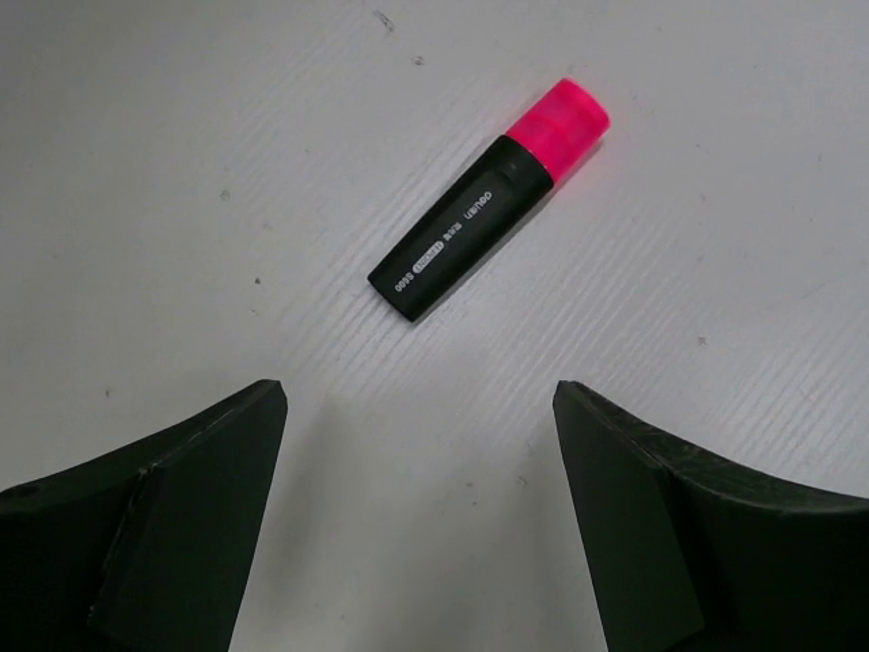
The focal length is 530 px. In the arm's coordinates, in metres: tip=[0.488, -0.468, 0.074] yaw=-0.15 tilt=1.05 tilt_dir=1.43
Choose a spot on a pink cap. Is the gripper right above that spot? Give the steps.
Pink cap: pixel (565, 122)
Going straight down, the gripper lands at: (424, 398)
Gap right in the image ≈ 0.051 m
Gap up in the image ≈ 0.097 m
Image right, in the arm's axes = (cos(yaw), sin(yaw)) = (cos(-0.15), sin(-0.15)) = (0.989, -0.149)
Image up, in the arm's axes = (-sin(yaw), cos(yaw)) = (0.149, 0.989)
Move = gap right * image right + gap up * image up = 0.051 * (0.989, -0.149) + 0.097 * (0.149, 0.989) = (0.065, 0.088) m
New position = tip + move = (0.488, -0.468) + (0.065, 0.088) = (0.553, -0.380) m
Distance to move = sqrt(0.065^2 + 0.088^2) = 0.109 m
Lined up (within 0.02 m)? 0.109 >= 0.02, so no
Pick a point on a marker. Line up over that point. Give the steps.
Marker: pixel (545, 146)
Going straight down, the gripper lands at: (424, 398)
Gap right in the image ≈ 0.043 m
Gap up in the image ≈ 0.087 m
Image right, in the arm's axes = (cos(yaw), sin(yaw)) = (cos(-0.15), sin(-0.15)) = (0.989, -0.149)
Image up, in the arm's axes = (-sin(yaw), cos(yaw)) = (0.149, 0.989)
Move = gap right * image right + gap up * image up = 0.043 * (0.989, -0.149) + 0.087 * (0.149, 0.989) = (0.055, 0.080) m
New position = tip + move = (0.488, -0.468) + (0.055, 0.080) = (0.543, -0.388) m
Distance to move = sqrt(0.055^2 + 0.080^2) = 0.097 m
Already lined up (within 0.02 m)? 0.097 >= 0.02, so no
